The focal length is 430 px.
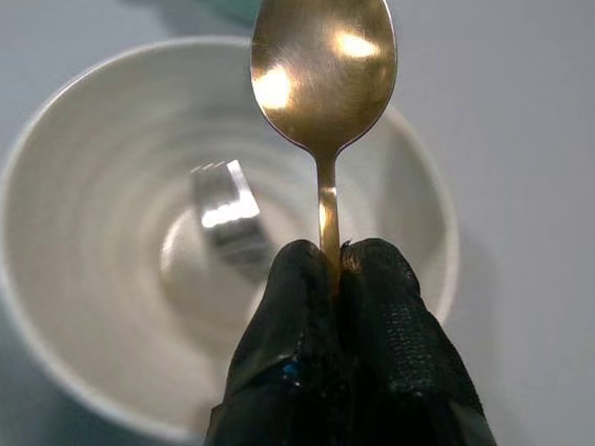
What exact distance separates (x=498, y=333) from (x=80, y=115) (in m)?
0.21

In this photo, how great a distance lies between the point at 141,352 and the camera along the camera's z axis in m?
0.15

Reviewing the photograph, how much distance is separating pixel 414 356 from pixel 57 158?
5.78 inches

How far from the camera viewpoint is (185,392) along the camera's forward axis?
0.473 feet

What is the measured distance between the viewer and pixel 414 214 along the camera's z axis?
17.0cm

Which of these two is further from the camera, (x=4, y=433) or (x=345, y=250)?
(x=4, y=433)

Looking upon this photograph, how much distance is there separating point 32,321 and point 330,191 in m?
0.09

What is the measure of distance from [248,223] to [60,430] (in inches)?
4.11

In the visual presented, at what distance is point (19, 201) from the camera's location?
13.8 cm

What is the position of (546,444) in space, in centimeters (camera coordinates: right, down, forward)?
(11.2, 10.0, 19.2)

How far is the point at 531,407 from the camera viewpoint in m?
0.20

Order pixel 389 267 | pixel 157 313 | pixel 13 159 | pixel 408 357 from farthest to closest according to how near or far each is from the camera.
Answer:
pixel 157 313 > pixel 13 159 > pixel 389 267 > pixel 408 357

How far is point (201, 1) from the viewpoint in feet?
0.89

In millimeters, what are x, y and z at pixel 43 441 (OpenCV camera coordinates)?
(-88, 76, 150)

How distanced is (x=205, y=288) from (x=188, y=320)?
0.01 meters

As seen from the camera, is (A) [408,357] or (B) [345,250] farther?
(B) [345,250]

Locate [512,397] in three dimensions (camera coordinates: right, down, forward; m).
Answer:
(0.101, 0.081, 0.199)

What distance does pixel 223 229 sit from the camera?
0.19 meters

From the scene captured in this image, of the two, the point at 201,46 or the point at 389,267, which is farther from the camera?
the point at 201,46

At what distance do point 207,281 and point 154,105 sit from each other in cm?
7.8

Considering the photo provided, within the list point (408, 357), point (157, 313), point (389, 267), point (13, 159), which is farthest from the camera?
point (157, 313)

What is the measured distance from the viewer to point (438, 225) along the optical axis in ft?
0.54

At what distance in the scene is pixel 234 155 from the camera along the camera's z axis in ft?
0.65
